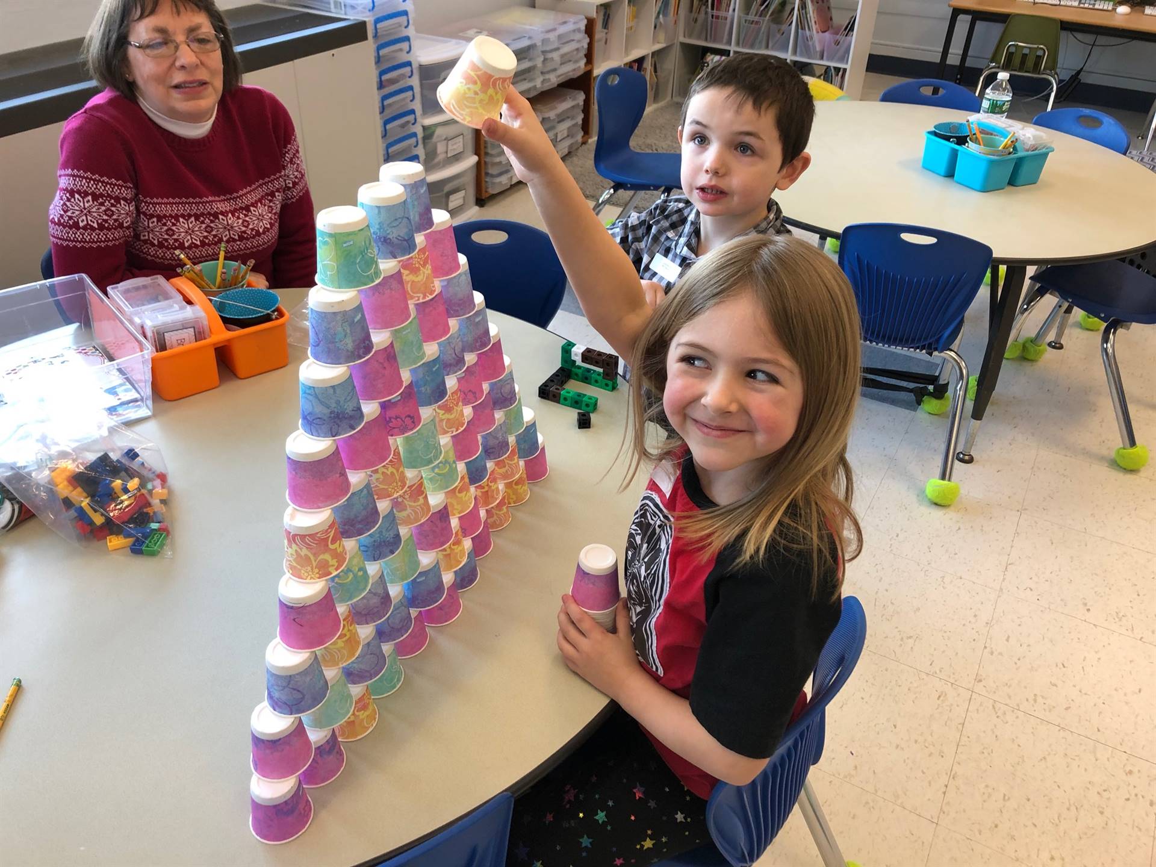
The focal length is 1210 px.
Going straight from the teal storage caddy at <982, 164> to the orange storage caddy at <223, 341> covers 1.39 m.
The extra depth of the orange storage caddy at <223, 341> over pixel <189, 560> is 0.20 m.
Of the teal storage caddy at <982, 164> and the eyeglasses at <176, 44>, the more distant from the viewpoint is the teal storage caddy.
Taking depth into account, pixel <946, 610> and the eyeglasses at <176, 44> are 1.36 m apart.
Pixel <737, 413> is at a depth of 1.02 m.
Pixel <737, 413> and pixel <755, 142> sit about 0.61 m from each other.
